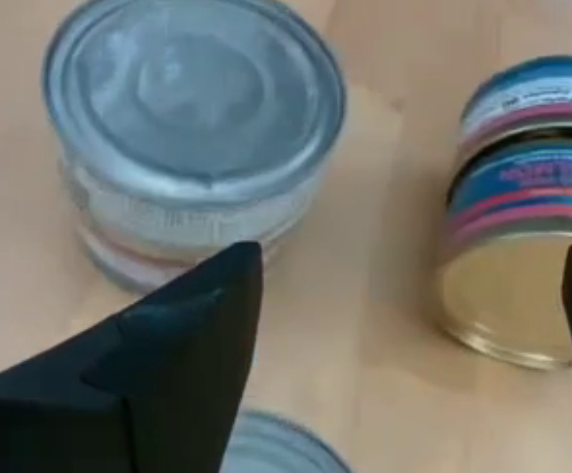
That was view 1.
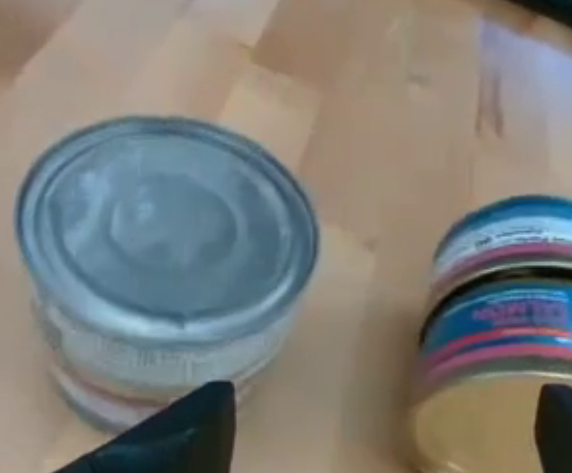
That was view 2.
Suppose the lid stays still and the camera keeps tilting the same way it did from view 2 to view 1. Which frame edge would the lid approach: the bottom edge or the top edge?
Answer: The top edge
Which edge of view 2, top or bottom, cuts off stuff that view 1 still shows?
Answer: Bottom
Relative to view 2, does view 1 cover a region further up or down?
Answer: Down
